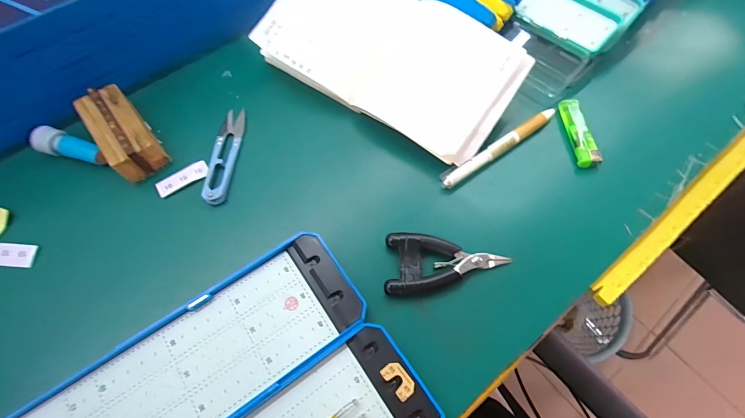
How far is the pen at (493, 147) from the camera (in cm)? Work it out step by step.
Edge pixels: (442, 185), (555, 110)
Real span parallel to the image plane ≈ 12.5 cm
Apparent span = √((555 − 442)² + (185 − 110)²) = 136 px
Focal length ≈ 360 px
Depth = focal length × real span ÷ apparent span = 360 × 12.5 ÷ 136 = 33.1 cm
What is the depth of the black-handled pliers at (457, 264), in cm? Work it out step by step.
Edge pixels: (399, 262), (511, 262)
Real span parallel to the image plane ≈ 8.7 cm
Apparent span = 511 − 399 = 112 px
Depth = focal length × real span ÷ apparent span = 360 × 8.7 ÷ 112 = 28.0 cm
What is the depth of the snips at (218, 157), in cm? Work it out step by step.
Edge pixels: (241, 109), (214, 205)
Real span parallel to the image plane ≈ 9.2 cm
Apparent span = √((241 − 214)² + (205 − 109)²) = 100 px
Depth = focal length × real span ÷ apparent span = 360 × 9.2 ÷ 100 = 33.1 cm
